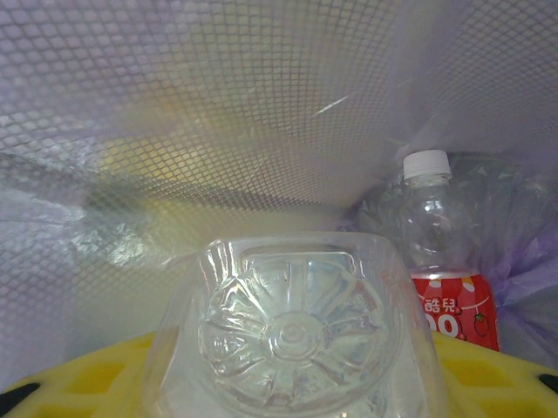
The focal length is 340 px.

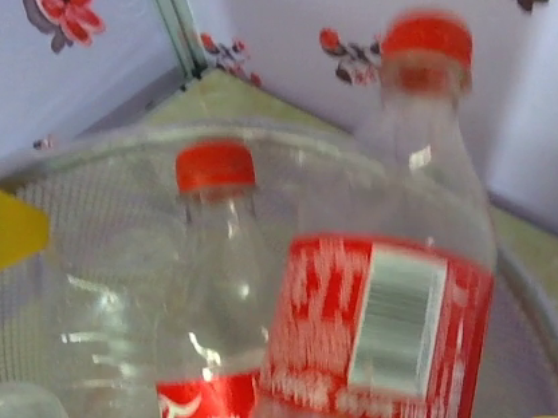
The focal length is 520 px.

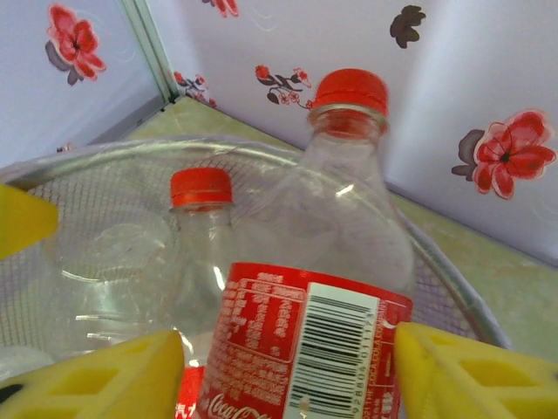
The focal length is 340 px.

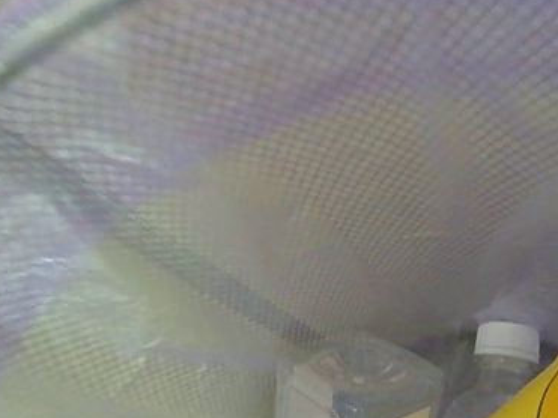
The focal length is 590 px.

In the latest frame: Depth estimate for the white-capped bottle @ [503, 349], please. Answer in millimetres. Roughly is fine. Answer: 276 millimetres.
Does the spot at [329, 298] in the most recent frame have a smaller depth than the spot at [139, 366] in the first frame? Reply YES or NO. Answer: NO.
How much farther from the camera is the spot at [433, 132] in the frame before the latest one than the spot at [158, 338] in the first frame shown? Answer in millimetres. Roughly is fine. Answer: 322 millimetres.
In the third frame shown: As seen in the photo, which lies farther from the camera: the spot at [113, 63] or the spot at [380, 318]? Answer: The spot at [113, 63].
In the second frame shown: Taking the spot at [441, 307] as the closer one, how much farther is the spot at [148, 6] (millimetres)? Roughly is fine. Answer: 594 millimetres.
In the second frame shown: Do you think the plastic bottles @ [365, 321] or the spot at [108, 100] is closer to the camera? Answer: The plastic bottles @ [365, 321].
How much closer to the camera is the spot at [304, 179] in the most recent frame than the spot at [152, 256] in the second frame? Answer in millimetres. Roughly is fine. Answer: 69 millimetres.
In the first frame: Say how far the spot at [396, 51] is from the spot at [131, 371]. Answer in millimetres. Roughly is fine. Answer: 135 millimetres.
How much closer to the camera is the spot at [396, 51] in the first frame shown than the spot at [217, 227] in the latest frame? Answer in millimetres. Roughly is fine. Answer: 44 millimetres.
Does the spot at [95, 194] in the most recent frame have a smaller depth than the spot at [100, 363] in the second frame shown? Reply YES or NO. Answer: YES.
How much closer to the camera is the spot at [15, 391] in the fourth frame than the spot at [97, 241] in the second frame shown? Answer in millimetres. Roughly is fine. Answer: 78 millimetres.
